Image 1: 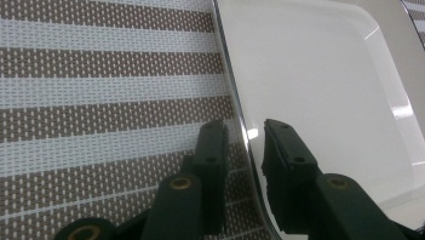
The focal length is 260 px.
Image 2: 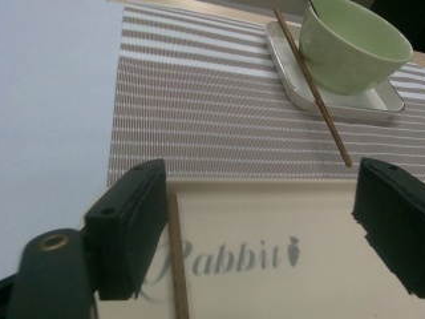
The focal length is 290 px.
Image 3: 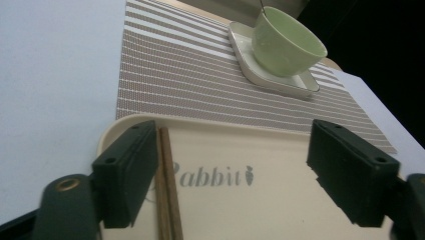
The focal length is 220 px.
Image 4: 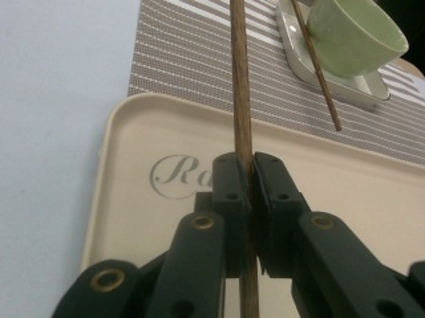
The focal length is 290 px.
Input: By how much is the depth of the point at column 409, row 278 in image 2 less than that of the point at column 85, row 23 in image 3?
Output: 16.7 cm
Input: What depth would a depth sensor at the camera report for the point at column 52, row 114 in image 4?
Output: roughly 16.4 cm
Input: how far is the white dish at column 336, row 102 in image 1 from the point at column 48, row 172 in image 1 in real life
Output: roughly 14.4 cm
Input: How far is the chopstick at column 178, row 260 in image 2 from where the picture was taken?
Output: roughly 16.3 cm
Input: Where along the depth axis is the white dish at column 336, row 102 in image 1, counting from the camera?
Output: roughly 14.9 cm
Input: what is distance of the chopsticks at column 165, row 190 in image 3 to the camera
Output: roughly 15.4 cm
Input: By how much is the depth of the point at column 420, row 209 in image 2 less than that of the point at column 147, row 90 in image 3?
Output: 14.8 cm
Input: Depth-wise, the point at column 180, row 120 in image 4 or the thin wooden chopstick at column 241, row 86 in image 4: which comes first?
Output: the thin wooden chopstick at column 241, row 86 in image 4
